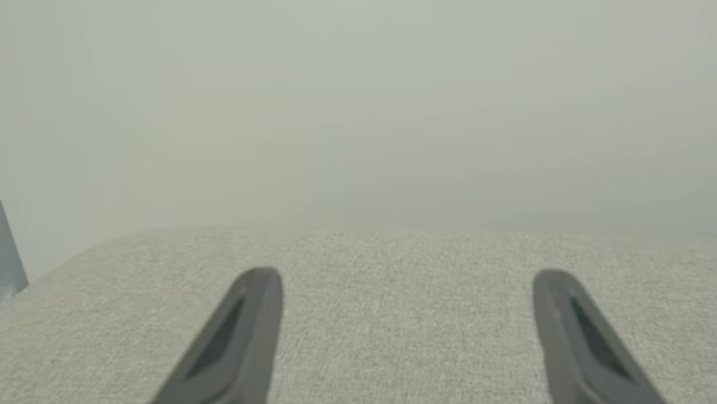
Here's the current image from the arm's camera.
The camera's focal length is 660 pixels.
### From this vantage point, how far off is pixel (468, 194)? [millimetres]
about 752mm

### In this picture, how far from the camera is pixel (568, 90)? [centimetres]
about 67.8cm

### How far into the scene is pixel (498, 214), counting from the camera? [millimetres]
about 750mm

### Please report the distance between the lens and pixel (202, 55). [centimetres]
about 76.6cm

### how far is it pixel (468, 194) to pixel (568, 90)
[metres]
about 0.160m

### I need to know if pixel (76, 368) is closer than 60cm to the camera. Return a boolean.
true

